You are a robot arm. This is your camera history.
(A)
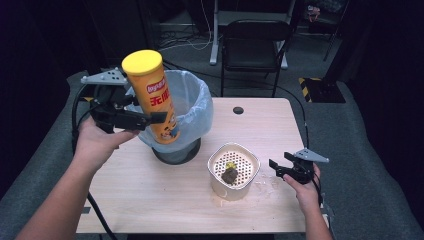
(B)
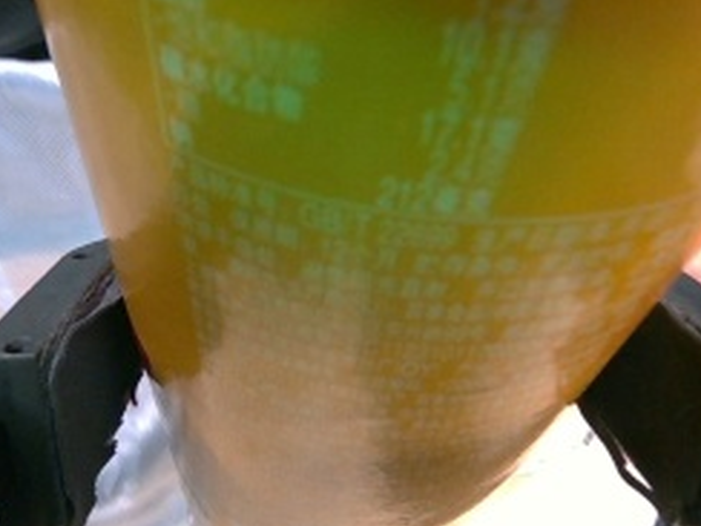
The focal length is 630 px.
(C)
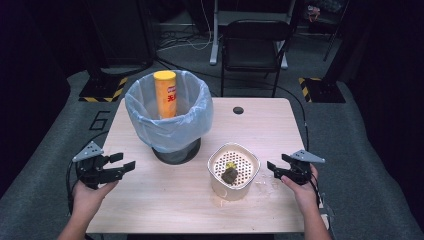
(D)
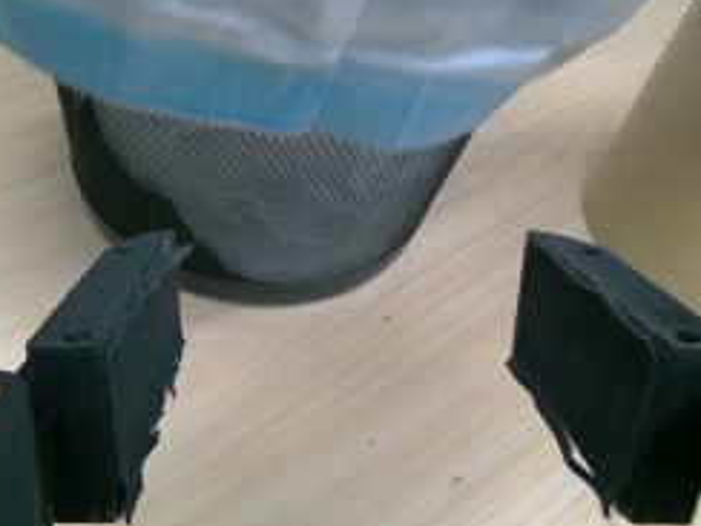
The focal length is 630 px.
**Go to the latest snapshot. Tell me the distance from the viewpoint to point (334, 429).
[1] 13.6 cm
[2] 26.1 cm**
[2] 26.1 cm

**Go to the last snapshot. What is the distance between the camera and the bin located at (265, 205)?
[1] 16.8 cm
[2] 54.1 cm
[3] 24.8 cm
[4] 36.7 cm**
[3] 24.8 cm

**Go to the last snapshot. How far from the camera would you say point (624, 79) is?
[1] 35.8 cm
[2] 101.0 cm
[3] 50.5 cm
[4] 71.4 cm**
[3] 50.5 cm

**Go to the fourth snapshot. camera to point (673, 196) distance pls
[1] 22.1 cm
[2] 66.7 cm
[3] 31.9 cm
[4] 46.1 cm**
[3] 31.9 cm

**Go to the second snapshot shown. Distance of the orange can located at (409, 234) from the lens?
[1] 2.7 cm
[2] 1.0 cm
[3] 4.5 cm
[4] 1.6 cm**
[3] 4.5 cm

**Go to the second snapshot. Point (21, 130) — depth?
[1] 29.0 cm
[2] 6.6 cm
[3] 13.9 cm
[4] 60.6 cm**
[1] 29.0 cm

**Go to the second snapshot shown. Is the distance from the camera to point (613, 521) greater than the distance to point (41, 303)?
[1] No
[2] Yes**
[2] Yes

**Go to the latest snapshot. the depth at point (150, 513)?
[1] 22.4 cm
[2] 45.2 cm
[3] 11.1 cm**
[1] 22.4 cm

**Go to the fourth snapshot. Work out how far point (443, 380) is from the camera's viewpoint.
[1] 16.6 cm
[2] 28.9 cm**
[2] 28.9 cm

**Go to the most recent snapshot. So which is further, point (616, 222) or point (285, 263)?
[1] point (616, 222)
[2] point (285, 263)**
[1] point (616, 222)

